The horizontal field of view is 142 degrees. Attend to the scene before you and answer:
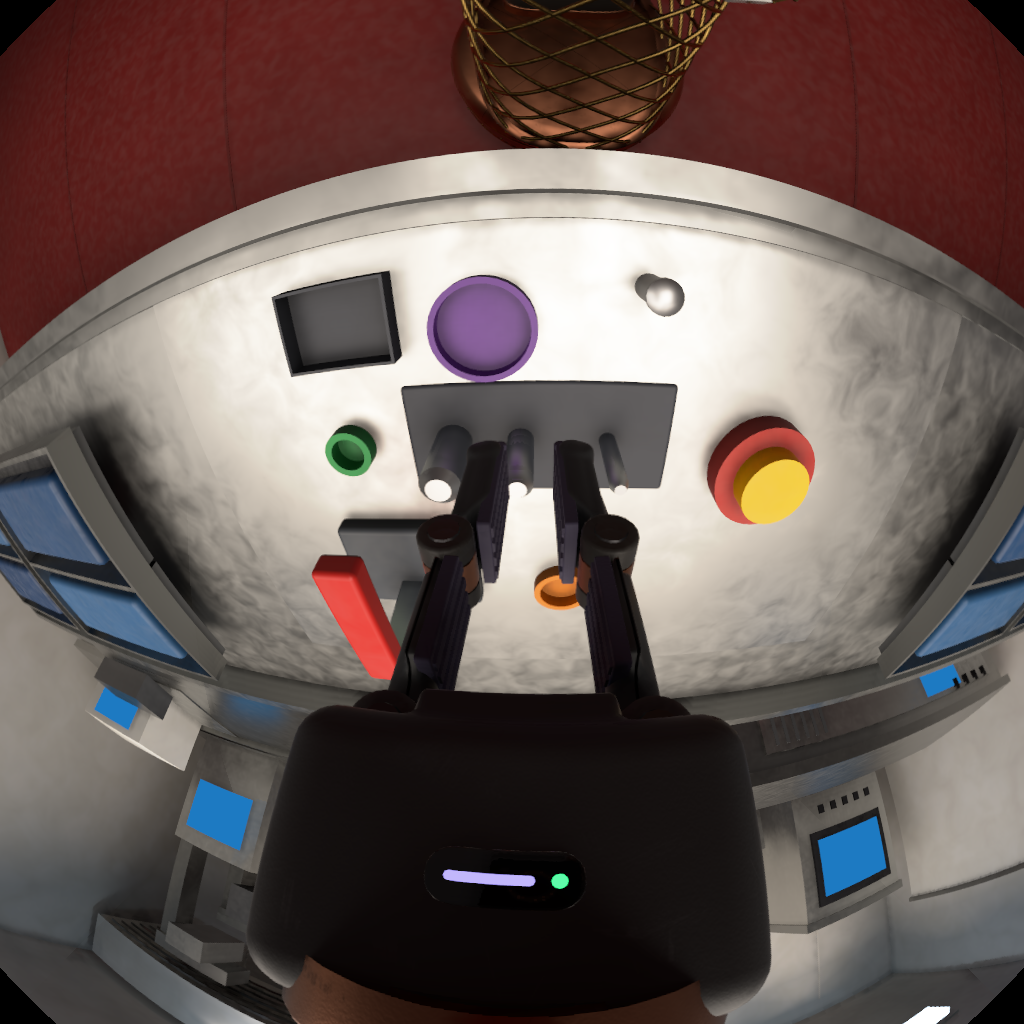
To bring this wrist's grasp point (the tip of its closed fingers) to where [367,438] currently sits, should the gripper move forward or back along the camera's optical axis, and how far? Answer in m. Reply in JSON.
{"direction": "forward", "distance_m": 0.288}

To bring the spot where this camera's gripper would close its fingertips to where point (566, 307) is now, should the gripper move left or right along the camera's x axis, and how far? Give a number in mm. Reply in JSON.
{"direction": "right", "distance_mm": 43}

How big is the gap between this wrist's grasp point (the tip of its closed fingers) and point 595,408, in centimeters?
28.8

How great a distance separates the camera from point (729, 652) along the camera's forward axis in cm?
76.7

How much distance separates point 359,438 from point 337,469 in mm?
54

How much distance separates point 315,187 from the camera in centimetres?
21.0

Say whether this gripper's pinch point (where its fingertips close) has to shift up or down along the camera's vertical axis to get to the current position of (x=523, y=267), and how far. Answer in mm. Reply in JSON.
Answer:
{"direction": "up", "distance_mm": 206}

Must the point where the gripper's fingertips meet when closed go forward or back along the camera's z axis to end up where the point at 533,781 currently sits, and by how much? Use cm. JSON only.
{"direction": "back", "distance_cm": 9.1}

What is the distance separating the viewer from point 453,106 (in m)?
0.72

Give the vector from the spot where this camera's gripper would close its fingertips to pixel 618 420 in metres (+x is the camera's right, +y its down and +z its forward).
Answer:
(0.102, -0.087, 0.266)

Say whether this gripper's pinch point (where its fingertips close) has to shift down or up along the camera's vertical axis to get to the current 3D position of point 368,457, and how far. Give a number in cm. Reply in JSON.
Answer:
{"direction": "up", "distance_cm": 5.3}

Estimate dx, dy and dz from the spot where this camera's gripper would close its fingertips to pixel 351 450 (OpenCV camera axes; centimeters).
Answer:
(-19.0, -6.5, 30.9)

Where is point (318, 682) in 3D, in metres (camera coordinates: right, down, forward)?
(-0.520, 0.458, 0.963)

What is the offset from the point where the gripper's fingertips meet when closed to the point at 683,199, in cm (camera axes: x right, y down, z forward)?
(11.5, -21.5, 7.9)

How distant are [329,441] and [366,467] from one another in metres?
0.05

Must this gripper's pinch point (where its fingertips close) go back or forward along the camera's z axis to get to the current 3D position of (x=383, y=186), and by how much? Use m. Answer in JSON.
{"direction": "forward", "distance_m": 0.078}

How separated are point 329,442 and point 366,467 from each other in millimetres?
50

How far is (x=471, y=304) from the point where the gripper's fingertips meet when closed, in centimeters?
27.6

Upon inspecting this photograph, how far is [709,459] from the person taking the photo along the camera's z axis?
1.403 ft

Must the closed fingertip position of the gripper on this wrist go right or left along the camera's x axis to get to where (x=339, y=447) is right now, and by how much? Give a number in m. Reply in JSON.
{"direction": "left", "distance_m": 0.204}
